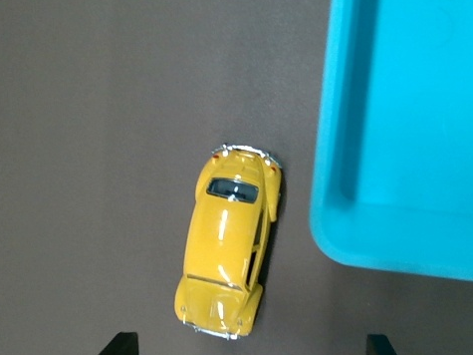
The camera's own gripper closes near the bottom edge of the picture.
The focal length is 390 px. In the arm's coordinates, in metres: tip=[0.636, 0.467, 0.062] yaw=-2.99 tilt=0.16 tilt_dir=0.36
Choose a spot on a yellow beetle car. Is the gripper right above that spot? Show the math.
Yellow beetle car: at (218, 295)
Spot straight below the gripper: (276, 291)
Offset right in the picture ≈ -0.027 m
Offset up in the picture ≈ 0.006 m
Picture right, in the arm's axes = (cos(yaw), sin(yaw)) = (cos(-2.99), sin(-2.99)) = (-0.989, -0.151)
Picture up, in the arm's axes = (-sin(yaw), cos(yaw)) = (0.151, -0.989)
Move = offset right * picture right + offset up * picture up = -0.027 * (-0.989, -0.151) + 0.006 * (0.151, -0.989) = (0.028, -0.002) m
Target = tip + move = (0.636, 0.467) + (0.028, -0.002) = (0.664, 0.465) m
Length of the move = sqrt(0.028^2 + (-0.002)^2) = 0.028 m
Lined up (within 0.02 m)? 0.028 >= 0.02, so no
